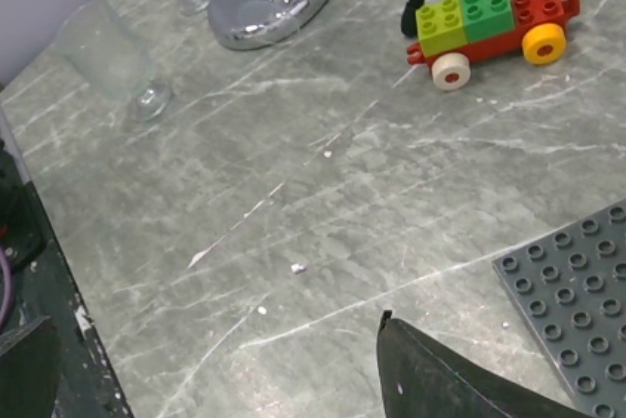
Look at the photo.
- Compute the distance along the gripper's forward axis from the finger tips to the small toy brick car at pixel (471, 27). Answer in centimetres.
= 31.3
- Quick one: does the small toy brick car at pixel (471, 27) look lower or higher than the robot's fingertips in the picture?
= higher
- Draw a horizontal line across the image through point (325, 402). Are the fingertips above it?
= yes
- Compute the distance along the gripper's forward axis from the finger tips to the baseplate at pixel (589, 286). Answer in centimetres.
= 11.5
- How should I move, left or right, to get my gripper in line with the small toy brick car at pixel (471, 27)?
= right
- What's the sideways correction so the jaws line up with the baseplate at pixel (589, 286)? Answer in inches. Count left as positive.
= -7.9
